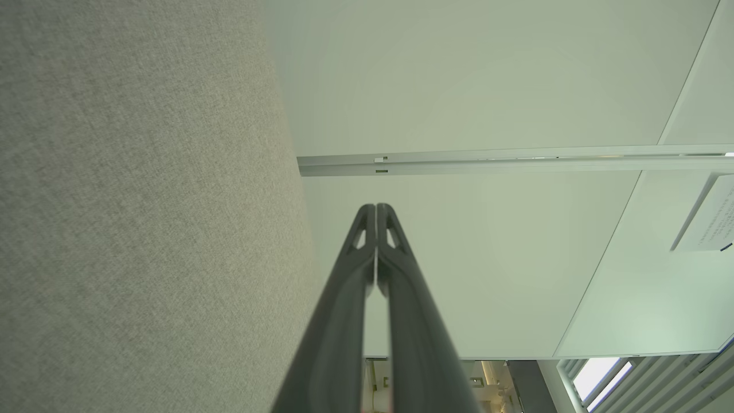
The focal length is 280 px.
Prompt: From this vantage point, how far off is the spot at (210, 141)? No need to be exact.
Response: around 21 cm

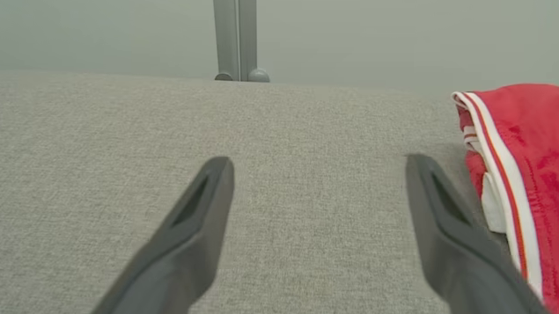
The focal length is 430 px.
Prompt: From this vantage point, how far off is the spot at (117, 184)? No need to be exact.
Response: around 30 cm

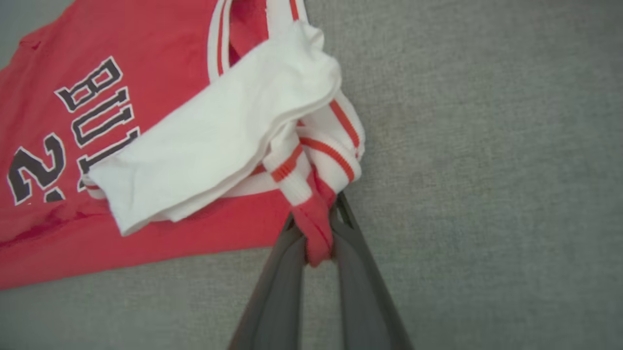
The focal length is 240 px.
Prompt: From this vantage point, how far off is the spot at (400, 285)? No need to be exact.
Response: around 10 cm

